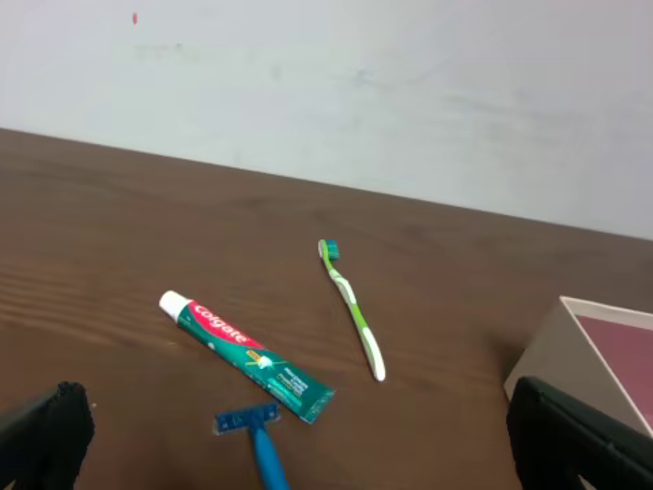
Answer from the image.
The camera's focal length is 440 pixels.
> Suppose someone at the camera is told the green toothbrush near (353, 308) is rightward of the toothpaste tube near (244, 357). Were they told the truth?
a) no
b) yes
b) yes
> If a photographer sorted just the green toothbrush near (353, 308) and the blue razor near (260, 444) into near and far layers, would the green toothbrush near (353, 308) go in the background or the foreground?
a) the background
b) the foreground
a) the background
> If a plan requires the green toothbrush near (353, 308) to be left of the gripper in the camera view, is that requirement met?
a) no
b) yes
a) no
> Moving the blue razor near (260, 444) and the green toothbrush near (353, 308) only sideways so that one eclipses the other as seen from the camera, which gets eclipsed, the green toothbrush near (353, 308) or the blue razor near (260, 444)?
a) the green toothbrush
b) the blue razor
a) the green toothbrush
